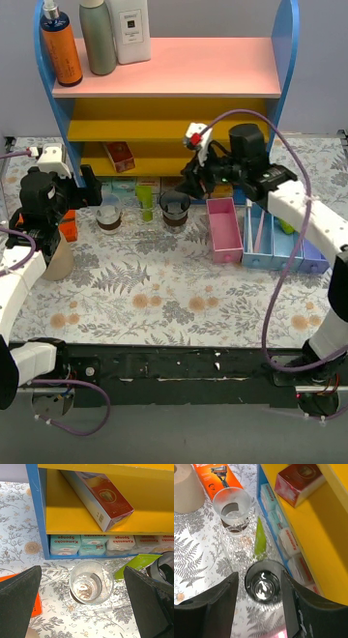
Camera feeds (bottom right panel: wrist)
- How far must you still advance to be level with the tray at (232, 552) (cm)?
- 18.1 centimetres.
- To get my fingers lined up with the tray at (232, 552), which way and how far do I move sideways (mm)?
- Left by 75 millimetres.
